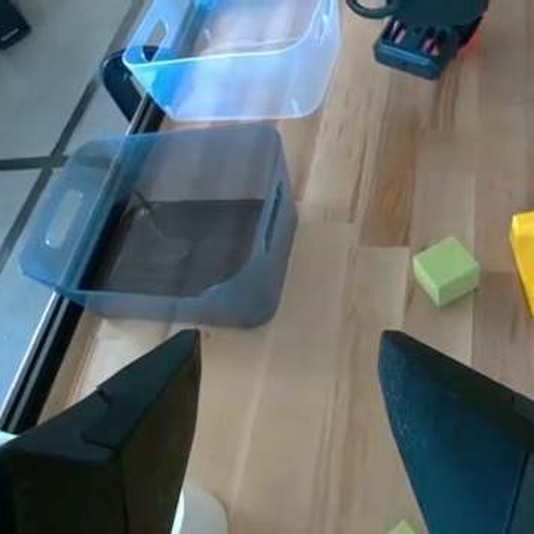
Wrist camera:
left or right the dark grey bin at (x=177, y=223)	left
fingertips to the dark grey bin at (x=177, y=223) along approach axis	13.4 in
